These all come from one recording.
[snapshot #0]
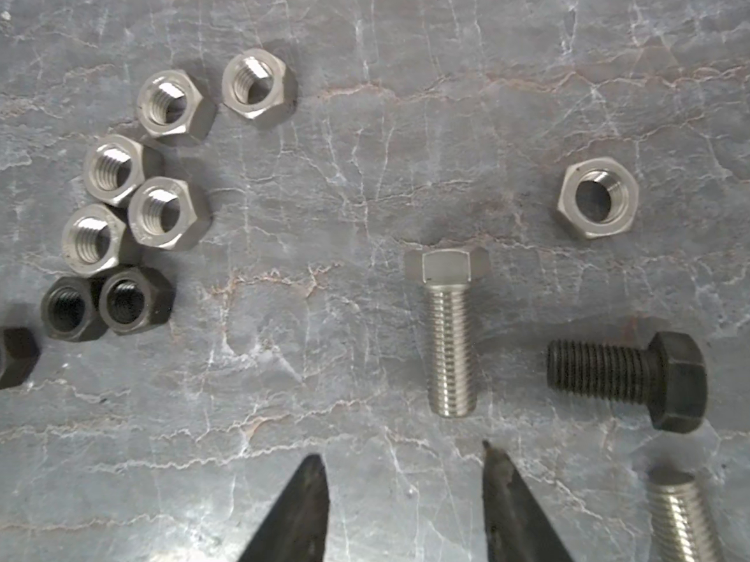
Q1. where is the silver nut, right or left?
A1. left

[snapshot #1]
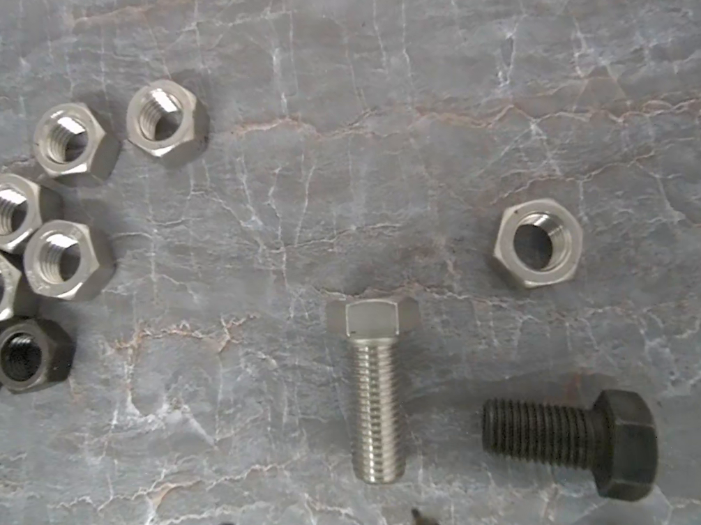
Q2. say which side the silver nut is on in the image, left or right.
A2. left

